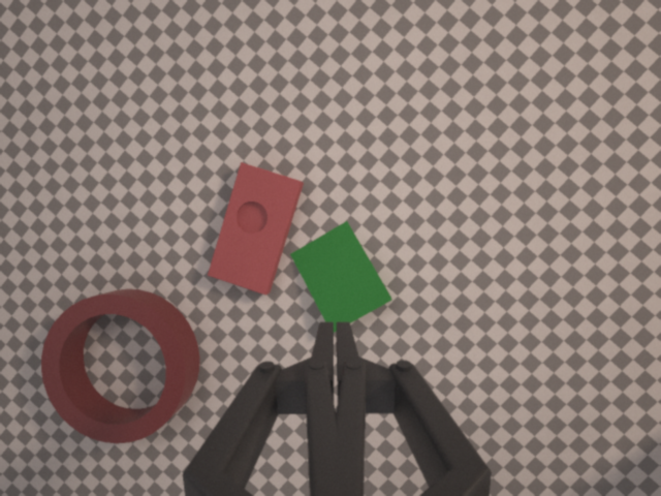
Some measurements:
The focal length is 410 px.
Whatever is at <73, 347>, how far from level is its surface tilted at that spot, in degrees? 90 degrees
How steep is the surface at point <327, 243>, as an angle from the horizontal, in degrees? 13 degrees
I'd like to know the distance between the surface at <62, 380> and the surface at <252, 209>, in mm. 176 millimetres
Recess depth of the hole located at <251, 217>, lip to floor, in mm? 3 millimetres
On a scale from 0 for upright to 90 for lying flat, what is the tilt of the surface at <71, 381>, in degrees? 0 degrees
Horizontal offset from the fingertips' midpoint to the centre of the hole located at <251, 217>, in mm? 81 millimetres
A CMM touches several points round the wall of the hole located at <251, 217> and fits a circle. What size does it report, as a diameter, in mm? 21 millimetres
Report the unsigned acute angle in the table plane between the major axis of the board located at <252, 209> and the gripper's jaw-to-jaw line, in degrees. 72 degrees
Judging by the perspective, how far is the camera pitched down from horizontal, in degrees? 84 degrees
